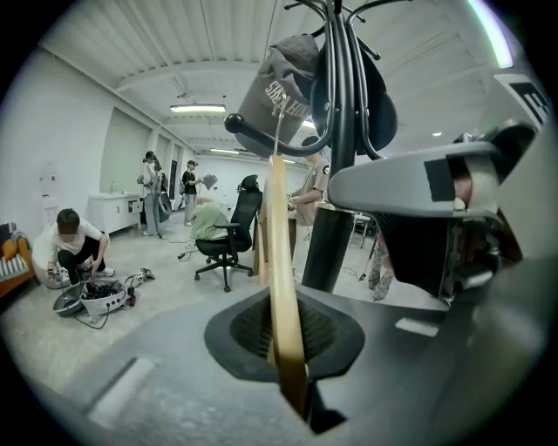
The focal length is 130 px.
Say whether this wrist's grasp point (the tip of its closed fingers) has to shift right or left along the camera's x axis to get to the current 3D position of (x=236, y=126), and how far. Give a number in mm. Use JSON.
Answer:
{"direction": "left", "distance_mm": 52}

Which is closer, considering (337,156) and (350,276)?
(337,156)

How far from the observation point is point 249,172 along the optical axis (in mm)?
4876

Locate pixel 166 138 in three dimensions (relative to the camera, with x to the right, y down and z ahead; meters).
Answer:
(-3.802, -2.805, 3.200)

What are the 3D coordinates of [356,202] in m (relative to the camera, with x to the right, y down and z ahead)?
(0.049, -0.012, 0.076)

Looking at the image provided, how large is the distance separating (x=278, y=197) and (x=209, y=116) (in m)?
4.17

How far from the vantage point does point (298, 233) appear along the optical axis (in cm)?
137.3

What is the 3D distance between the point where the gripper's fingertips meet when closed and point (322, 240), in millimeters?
72

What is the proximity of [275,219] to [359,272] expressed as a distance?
2.35 metres

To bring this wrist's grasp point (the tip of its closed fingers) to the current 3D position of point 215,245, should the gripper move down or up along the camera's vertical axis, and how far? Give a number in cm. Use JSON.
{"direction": "down", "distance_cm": 18.5}

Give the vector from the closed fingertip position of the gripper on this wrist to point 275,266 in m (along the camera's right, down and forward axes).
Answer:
(-0.010, -0.022, -0.020)

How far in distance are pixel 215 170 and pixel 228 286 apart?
15.453 feet

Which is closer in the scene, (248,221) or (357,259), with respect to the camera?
(248,221)

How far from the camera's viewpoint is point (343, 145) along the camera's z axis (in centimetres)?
13.7

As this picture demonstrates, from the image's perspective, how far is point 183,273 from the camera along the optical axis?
133.2 centimetres

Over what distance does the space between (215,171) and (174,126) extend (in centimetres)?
214.1

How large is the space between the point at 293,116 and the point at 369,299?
1.86 m

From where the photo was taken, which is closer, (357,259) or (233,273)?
(233,273)

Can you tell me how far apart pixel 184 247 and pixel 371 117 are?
2575 millimetres

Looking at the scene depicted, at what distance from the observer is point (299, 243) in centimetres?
139.3

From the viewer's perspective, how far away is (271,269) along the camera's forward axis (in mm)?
90

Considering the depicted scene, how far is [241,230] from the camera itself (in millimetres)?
1402

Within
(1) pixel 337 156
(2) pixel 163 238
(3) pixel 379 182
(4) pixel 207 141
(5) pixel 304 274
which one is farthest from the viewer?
(4) pixel 207 141

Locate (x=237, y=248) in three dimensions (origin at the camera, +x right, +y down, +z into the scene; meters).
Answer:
(-0.439, 0.291, 1.361)

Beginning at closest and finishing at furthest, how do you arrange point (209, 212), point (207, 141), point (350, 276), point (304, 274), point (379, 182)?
point (379, 182) < point (304, 274) < point (209, 212) < point (350, 276) < point (207, 141)

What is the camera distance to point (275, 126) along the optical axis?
0.601 ft

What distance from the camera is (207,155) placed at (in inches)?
184.18
